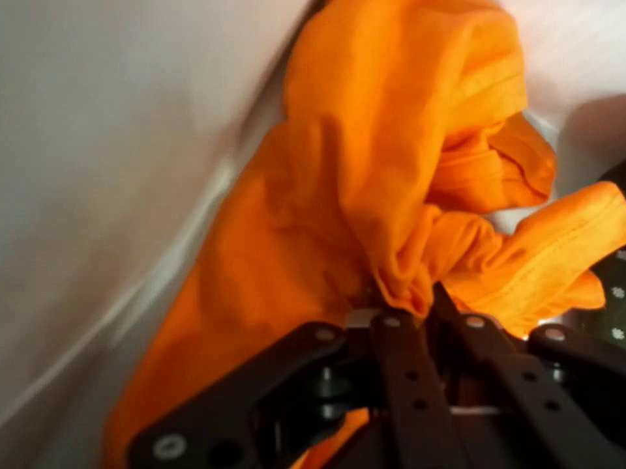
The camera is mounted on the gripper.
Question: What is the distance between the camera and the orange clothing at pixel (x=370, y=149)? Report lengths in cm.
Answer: ~14.2cm.

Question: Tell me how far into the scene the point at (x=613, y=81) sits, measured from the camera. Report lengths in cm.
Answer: ~16.7cm.

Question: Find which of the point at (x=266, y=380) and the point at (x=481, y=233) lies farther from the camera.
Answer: The point at (x=481, y=233).

